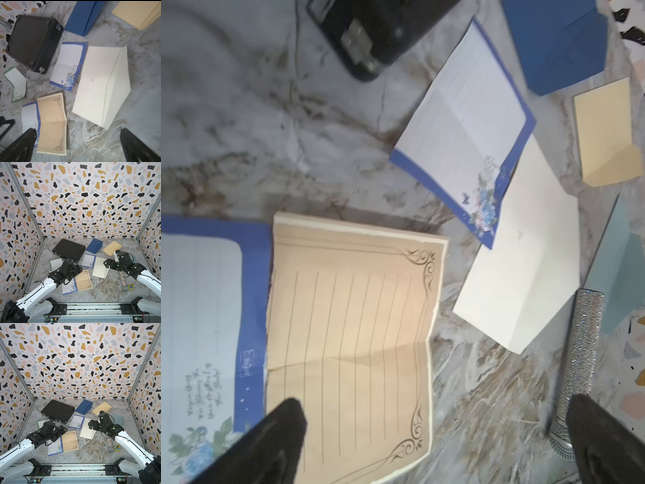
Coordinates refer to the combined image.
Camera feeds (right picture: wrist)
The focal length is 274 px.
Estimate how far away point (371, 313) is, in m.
0.214
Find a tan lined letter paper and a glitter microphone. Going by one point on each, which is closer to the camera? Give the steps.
Tan lined letter paper: pixel (354, 338), depth ≈ 20.8 cm
Glitter microphone: pixel (582, 350), depth ≈ 40.5 cm
Comparison: 20.8 < 40.5
Closer: tan lined letter paper
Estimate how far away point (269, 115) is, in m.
0.160
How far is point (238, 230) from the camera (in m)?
0.155
